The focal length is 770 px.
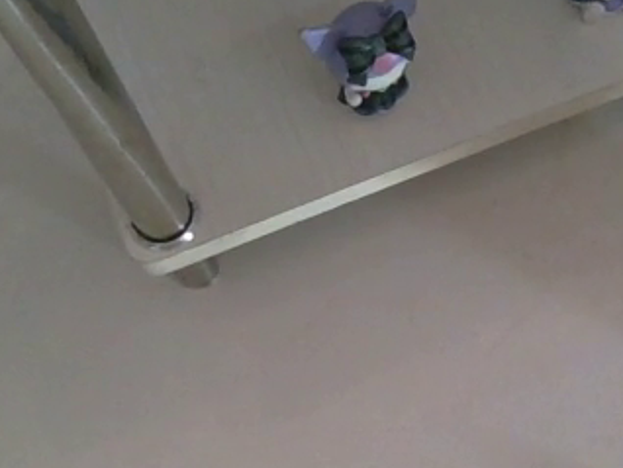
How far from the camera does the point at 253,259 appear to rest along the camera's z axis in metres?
0.406

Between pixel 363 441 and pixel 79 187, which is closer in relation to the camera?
pixel 363 441

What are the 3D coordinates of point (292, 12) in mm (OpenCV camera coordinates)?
(-8, -104, 383)

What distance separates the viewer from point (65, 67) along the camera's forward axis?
0.758 feet

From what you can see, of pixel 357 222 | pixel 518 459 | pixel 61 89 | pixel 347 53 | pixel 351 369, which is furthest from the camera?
pixel 357 222

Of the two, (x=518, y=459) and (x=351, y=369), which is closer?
(x=518, y=459)

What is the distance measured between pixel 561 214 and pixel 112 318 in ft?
0.784

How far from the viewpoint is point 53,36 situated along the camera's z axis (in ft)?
0.724

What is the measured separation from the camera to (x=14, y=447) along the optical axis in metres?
0.377

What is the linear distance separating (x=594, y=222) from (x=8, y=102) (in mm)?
327

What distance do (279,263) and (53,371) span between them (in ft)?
0.407

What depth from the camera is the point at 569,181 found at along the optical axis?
410mm

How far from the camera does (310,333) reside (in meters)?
0.388

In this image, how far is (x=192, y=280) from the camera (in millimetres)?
395

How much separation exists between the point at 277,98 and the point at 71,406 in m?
0.179

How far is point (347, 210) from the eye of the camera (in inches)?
16.26

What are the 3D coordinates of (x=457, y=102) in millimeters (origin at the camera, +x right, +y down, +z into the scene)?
(67, -60, 358)

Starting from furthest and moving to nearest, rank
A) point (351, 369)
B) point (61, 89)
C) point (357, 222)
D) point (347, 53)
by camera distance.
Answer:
point (357, 222)
point (351, 369)
point (347, 53)
point (61, 89)

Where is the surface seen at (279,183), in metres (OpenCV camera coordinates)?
(-0.014, -0.022, 0.349)

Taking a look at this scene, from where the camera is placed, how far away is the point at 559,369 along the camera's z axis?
14.59 inches

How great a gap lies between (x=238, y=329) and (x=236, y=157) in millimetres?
90

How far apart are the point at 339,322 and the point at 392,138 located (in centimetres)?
9.7
